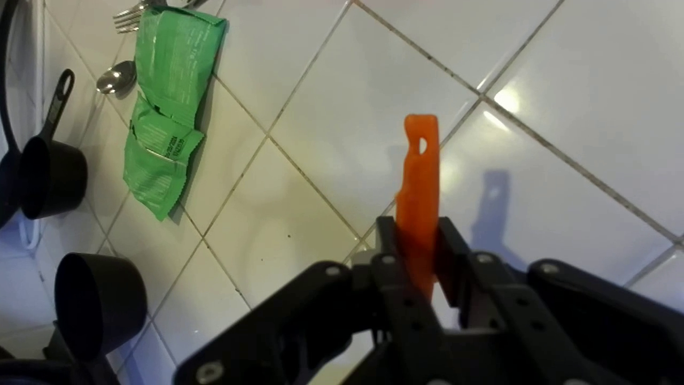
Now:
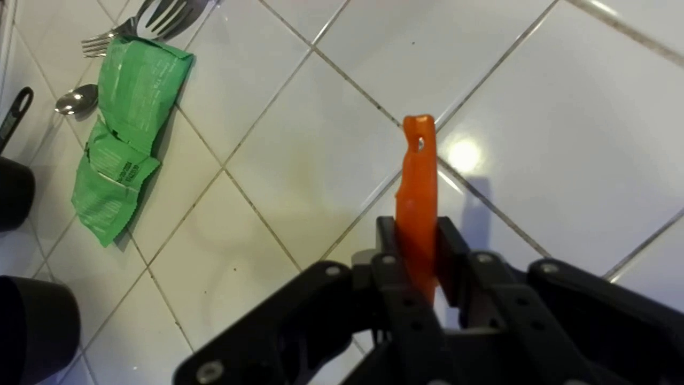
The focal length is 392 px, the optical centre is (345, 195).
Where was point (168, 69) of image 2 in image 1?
[202, 38]
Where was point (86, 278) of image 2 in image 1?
[146, 251]
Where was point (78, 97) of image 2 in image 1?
[117, 75]
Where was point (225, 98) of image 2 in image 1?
[262, 62]
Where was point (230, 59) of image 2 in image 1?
[264, 21]
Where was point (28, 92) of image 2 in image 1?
[69, 74]
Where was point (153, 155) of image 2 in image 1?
[196, 127]
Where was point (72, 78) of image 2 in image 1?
[108, 57]
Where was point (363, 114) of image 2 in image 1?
[412, 67]
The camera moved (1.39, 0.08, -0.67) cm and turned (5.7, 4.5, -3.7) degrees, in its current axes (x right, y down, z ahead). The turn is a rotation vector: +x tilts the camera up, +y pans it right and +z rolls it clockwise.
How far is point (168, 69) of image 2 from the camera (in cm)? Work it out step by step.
In image 1: (202, 38)
Lens distortion: small
Corrected for the turn = (202, 38) rotated by (-5.7, -4.5, 3.7) degrees = (181, 68)
Shift in x = 181 - 168 = 13 px
Pixels from centre = 181 - 345 = -164 px
Depth = (focal length * move right - pixels from centre * move ahead) / shift = (392 * 1.39 - (-164) * (-0.67)) / 13 = (544.88 - 109.88) / 13 = 435 / 13 = 33.5 cm
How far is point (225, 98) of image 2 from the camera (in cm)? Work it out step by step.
In image 1: (262, 62)
Lens distortion: small
Corrected for the turn = (262, 62) rotated by (-5.7, -4.5, 3.7) degrees = (240, 96)
Shift in x = 240 - 225 = 15 px
Pixels from centre = 240 - 345 = -105 px
Depth = (focal length * move right - pixels from centre * move ahead) / shift = (392 * 1.39 - (-105) * (-0.67)) / 15 = (544.88 - 70.35) / 15 = 474.53 / 15 = 31.6 cm
